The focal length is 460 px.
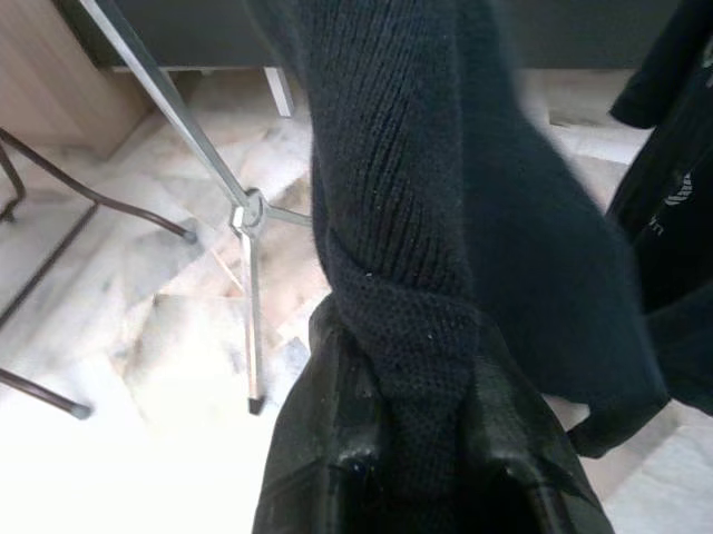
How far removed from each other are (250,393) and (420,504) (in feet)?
2.739

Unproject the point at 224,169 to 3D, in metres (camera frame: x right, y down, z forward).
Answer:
(-0.203, -0.147, 0.683)

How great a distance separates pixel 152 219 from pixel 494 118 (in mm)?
1123

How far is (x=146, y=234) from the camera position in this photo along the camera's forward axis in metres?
1.181

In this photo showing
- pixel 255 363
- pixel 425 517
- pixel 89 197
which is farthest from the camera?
pixel 89 197

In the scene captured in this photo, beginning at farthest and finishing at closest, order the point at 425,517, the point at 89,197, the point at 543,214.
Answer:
1. the point at 89,197
2. the point at 543,214
3. the point at 425,517

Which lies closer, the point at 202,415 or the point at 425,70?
the point at 425,70

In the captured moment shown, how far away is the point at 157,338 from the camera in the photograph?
982 mm

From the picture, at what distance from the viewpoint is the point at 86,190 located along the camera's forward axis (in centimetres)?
105.4

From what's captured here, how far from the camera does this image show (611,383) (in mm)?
114

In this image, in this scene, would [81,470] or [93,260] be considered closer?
[81,470]

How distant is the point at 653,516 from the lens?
0.674 m

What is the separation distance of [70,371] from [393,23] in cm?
112.5

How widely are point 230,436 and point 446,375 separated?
86.8 centimetres

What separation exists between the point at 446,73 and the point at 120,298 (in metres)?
1.156

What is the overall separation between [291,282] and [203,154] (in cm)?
43.5

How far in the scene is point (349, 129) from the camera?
0.204 ft

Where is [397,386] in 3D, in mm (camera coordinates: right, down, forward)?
(5, 16, 60)

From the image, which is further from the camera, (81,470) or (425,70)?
(81,470)

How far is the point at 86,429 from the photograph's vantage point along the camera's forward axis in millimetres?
881

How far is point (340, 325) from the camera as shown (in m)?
0.069

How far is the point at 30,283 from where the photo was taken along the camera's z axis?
94.3 centimetres

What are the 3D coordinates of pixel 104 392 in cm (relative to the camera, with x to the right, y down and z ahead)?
(-52.0, 25.5, 92.3)
